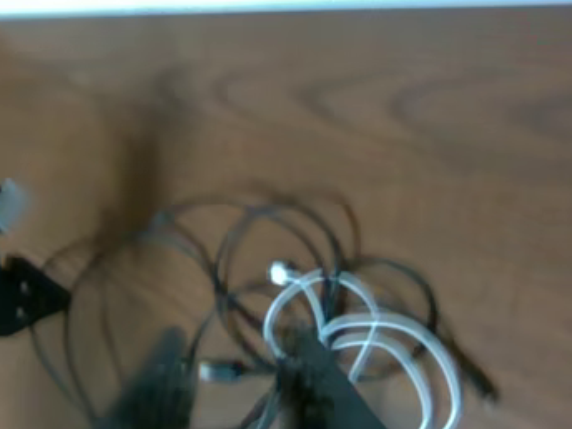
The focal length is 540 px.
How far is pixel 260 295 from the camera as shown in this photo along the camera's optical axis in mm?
499

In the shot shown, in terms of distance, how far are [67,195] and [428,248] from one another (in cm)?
43.6

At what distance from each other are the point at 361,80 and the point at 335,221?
0.461 feet

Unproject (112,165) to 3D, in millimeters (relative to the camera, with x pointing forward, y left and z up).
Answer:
(629, 210, 59)

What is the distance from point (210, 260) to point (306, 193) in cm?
11.6

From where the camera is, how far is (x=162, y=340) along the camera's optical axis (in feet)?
1.738

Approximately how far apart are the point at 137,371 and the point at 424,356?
27.6cm

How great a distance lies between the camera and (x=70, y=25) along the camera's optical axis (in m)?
0.750

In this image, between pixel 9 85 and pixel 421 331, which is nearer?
pixel 421 331

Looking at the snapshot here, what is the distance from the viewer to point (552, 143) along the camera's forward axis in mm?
434

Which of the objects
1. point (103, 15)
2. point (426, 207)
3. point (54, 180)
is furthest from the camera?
point (103, 15)

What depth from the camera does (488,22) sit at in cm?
48.4

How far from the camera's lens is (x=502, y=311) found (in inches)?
16.39

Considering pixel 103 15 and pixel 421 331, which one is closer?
pixel 421 331

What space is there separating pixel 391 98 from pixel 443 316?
197 millimetres

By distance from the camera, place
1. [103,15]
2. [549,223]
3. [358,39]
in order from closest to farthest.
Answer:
[549,223] < [358,39] < [103,15]

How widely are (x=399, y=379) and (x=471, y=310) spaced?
2.97 inches

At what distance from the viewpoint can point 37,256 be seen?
0.640 meters

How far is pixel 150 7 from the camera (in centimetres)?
66.8

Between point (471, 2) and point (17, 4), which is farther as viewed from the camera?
point (17, 4)

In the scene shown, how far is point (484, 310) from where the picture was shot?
1.381ft

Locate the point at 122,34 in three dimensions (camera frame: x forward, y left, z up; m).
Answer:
(0.693, 0.220, 0.243)

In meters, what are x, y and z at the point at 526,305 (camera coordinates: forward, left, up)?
(0.411, -0.170, -0.064)
